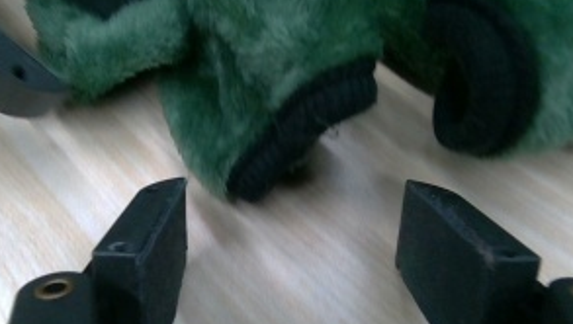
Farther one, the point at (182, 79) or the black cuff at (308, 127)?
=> the point at (182, 79)
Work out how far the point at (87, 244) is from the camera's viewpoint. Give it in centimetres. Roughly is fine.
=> The point at (87, 244) sits about 11 cm away.
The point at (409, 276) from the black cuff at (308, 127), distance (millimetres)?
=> That's roughly 42 mm.
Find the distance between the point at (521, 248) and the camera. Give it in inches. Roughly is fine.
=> Approximately 3 in.
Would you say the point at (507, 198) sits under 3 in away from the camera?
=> No
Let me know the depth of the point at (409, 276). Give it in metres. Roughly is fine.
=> Looks like 0.10 m.
